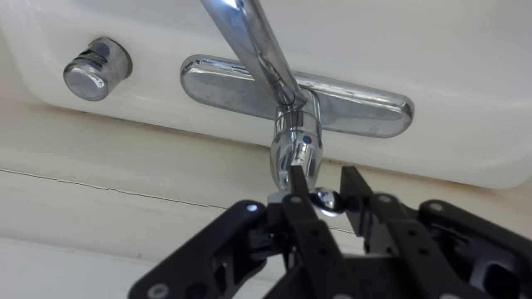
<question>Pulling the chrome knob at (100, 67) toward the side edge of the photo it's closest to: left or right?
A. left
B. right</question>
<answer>A. left</answer>
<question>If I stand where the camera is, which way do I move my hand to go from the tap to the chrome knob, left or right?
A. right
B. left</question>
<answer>B. left</answer>
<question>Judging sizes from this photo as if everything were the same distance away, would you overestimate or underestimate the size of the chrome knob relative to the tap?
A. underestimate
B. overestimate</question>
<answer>A. underestimate</answer>
